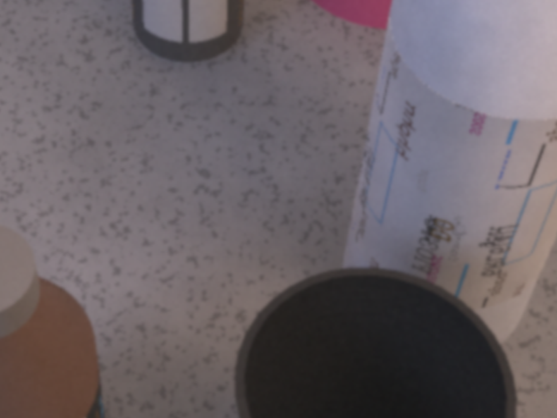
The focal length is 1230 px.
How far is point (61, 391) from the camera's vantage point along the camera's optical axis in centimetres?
35.3

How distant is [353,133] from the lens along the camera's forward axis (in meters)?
0.562

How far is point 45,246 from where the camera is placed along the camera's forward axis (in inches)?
20.31

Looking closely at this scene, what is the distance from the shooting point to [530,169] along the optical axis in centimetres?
39.6

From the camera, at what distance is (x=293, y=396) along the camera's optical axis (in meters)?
0.431

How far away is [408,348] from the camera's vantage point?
1.363 ft

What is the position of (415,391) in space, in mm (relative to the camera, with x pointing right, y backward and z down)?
(47, -427, 62)

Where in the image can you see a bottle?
(11,399)

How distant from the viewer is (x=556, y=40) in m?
0.347

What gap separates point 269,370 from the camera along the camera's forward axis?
0.404 metres
